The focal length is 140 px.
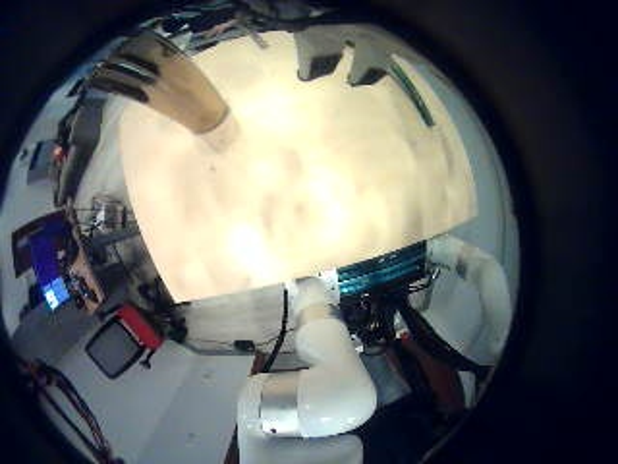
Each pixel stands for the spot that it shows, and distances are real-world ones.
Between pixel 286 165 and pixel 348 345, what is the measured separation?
32.3 centimetres

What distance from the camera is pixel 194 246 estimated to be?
344mm

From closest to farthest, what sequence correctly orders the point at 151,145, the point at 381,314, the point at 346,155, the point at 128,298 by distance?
the point at 346,155 → the point at 151,145 → the point at 381,314 → the point at 128,298

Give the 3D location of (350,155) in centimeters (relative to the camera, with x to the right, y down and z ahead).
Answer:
(19.0, -20.3, 21.5)

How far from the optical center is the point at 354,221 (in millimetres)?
257

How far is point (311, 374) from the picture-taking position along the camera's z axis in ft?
0.438

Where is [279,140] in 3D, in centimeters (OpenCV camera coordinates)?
(4.7, -23.1, 23.3)

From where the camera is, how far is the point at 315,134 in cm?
21.5

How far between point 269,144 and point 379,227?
28.8 centimetres

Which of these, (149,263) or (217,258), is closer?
(217,258)

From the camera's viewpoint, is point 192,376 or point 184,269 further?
point 192,376

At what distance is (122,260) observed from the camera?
4.680 feet

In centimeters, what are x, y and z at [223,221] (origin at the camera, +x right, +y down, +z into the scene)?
(-7.1, -8.0, 30.9)

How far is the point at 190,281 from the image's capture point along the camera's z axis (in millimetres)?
384

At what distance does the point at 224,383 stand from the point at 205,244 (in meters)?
1.513

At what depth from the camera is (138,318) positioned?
0.922 m

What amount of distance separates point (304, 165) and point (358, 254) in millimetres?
219

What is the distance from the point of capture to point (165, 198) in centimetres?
31.5

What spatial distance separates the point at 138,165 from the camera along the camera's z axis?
29.6 cm

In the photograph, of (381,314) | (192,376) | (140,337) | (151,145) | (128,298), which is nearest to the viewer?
(151,145)

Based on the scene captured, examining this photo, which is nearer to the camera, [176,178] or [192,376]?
[176,178]

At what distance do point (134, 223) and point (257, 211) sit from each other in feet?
5.372

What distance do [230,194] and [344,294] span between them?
39.7 centimetres
